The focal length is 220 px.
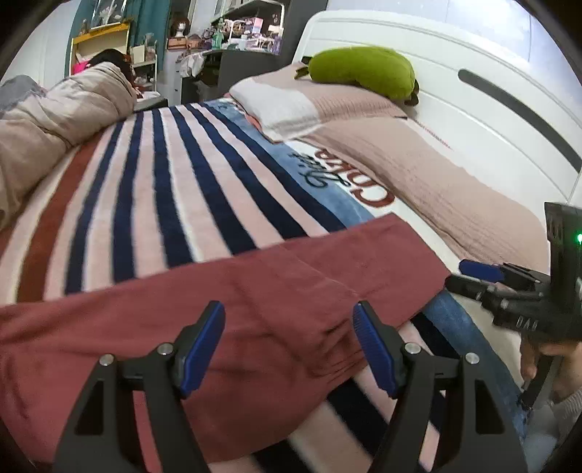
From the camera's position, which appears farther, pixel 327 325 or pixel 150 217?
pixel 150 217

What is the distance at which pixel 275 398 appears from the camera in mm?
126

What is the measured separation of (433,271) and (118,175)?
530 millimetres

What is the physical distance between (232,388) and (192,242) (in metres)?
0.166

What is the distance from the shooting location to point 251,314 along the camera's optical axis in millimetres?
178

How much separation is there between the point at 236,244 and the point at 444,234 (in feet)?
1.108

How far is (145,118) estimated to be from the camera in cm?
58.2

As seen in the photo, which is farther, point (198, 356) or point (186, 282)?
point (186, 282)

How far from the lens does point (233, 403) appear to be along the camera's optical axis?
118mm

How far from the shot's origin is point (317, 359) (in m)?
0.150

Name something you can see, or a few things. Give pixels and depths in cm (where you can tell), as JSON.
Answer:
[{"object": "dark red pants", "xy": [230, 309], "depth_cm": 17.9}, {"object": "white headboard", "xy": [473, 73]}, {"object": "striped blanket", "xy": [175, 189], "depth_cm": 30.2}, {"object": "green plush", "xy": [364, 71], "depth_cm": 48.8}, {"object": "bunched beige duvet", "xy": [55, 120]}]

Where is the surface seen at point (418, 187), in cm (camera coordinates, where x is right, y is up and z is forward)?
(23.9, 10.8, 35.5)

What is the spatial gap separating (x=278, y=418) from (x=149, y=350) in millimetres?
108

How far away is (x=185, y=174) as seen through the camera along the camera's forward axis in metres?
0.338

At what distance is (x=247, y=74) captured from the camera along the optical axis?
0.892 metres

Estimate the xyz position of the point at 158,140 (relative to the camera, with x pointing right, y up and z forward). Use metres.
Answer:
(-0.324, 0.260, 0.439)

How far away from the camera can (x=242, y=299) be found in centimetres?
18.8
